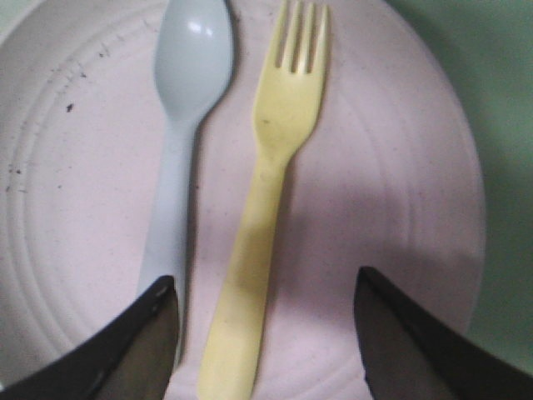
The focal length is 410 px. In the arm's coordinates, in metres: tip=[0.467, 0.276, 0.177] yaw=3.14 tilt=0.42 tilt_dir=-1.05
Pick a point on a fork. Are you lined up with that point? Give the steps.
Fork: pixel (266, 209)
Spot straight below the gripper: (298, 273)
Gap right in the picture ~ -0.010 m
Gap up in the picture ~ 0.026 m
Picture right, in the arm's axes = (cos(yaw), sin(yaw)) = (cos(3.14), sin(3.14)) = (-1.000, 0.002)
Picture up, in the arm's axes = (-sin(yaw), cos(yaw)) = (-0.002, -1.000)
Move = gap right * picture right + gap up * picture up = -0.010 * (-1.000, 0.002) + 0.026 * (-0.002, -1.000) = (0.010, -0.026) m
New position = tip + move = (0.467, 0.276) + (0.010, -0.026) = (0.477, 0.250) m
Length of the move = sqrt(0.010**2 + (-0.026)**2) = 0.028 m
Lined up (within 0.02 m)? 0.028 >= 0.02, so no
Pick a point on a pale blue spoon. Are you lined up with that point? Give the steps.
Pale blue spoon: pixel (185, 126)
Spot straight below the gripper: (298, 273)
Gap right in the picture ~ -0.040 m
Gap up in the picture ~ 0.058 m
Picture right, in the arm's axes = (cos(yaw), sin(yaw)) = (cos(3.14), sin(3.14)) = (-1.000, 0.002)
Picture up, in the arm's axes = (-sin(yaw), cos(yaw)) = (-0.002, -1.000)
Move = gap right * picture right + gap up * picture up = -0.040 * (-1.000, 0.002) + 0.058 * (-0.002, -1.000) = (0.040, -0.058) m
New position = tip + move = (0.467, 0.276) + (0.040, -0.058) = (0.507, 0.218) m
Length of the move = sqrt(0.040**2 + (-0.058)**2) = 0.070 m
Lined up (within 0.02 m)? 0.070 >= 0.02, so no
